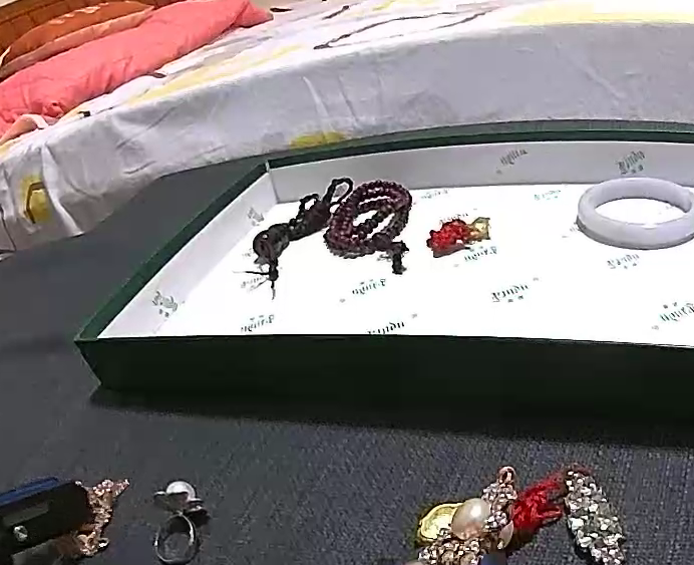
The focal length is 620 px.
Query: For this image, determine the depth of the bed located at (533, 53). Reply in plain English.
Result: Measured from the camera, the bed located at (533, 53) is 527 mm away.
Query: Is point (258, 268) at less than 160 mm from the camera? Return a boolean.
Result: false
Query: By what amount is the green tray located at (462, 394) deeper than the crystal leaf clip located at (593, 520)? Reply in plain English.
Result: Along the optical axis, the green tray located at (462, 394) is offset behind the crystal leaf clip located at (593, 520) by 56 mm.
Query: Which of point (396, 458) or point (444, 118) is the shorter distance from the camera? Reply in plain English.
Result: Of point (396, 458) and point (444, 118), the lower depth value goes to point (396, 458).
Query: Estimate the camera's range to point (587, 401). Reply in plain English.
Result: Looking through the camera, point (587, 401) is about 189 mm away.
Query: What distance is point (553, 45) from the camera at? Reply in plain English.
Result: From where the picture was taken, point (553, 45) is about 516 mm away.
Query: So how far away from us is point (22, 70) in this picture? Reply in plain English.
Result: Point (22, 70) lies at roughly 1352 mm from the camera.
